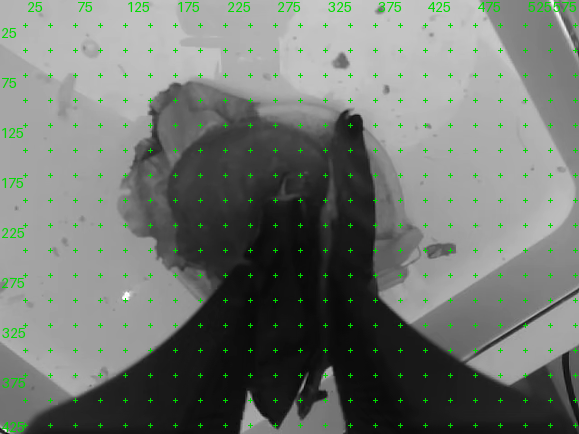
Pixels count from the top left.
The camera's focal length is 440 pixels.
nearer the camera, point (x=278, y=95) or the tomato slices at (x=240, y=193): the tomato slices at (x=240, y=193)
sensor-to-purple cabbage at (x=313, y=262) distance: 131mm
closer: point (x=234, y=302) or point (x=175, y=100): point (x=234, y=302)
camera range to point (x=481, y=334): 186mm
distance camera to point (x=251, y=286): 106mm
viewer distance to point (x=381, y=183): 167mm
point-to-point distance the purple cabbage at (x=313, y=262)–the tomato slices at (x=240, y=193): 30mm
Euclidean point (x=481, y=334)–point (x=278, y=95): 129mm
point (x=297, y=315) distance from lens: 130mm
